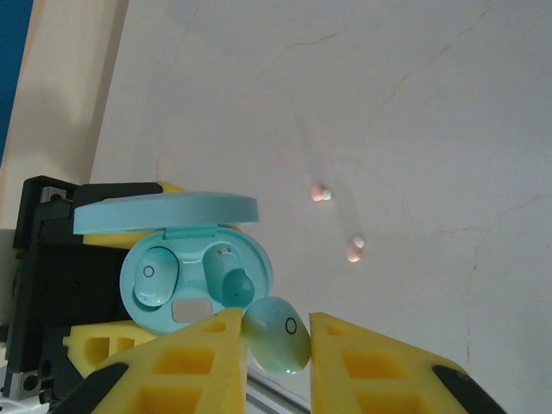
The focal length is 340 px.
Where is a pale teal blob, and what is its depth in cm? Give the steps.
Location: (274, 329)
Endpoints: (258, 300), (295, 373)
Apparent size = sqrt((295 - 258)^2 + (373 - 300)^2) = 82 px
True size: about 1.9 cm
Distance from the camera = focal length * true size / apparent size = 340 * 1.9 / 82 = 7.9 cm
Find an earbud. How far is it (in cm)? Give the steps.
Location: (156, 276)
Endpoints: (150, 305), (162, 247)
Apparent size = sqrt((162 - 150)^2 + (305 - 247)^2) = 59 px
True size: about 2.2 cm
Distance from the camera = focal length * true size / apparent size = 340 * 2.2 / 59 = 12.7 cm
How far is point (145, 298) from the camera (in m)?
0.123
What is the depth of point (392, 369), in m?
0.069
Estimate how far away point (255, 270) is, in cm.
12.3
